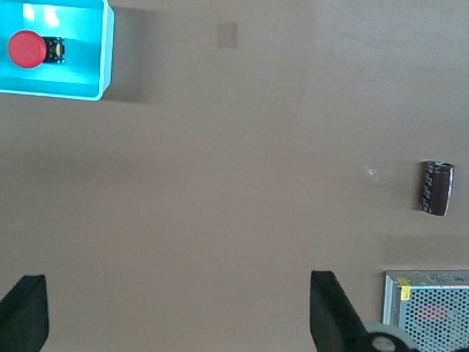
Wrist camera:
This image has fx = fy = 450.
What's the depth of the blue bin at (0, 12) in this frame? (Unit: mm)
512
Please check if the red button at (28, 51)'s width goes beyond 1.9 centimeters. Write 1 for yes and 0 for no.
1
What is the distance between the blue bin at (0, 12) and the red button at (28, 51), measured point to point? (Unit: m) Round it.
0.10
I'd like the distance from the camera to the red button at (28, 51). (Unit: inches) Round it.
18
